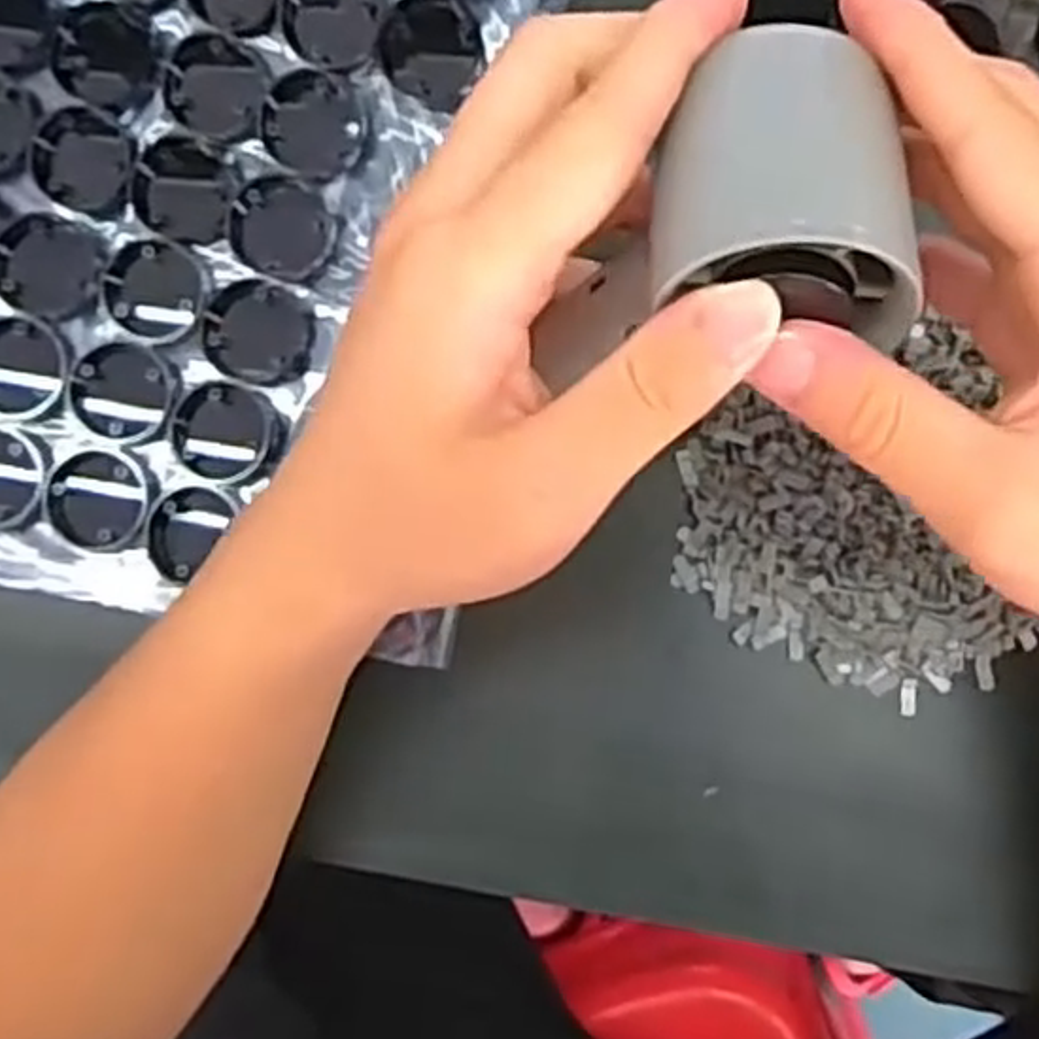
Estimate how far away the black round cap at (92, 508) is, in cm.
37.4
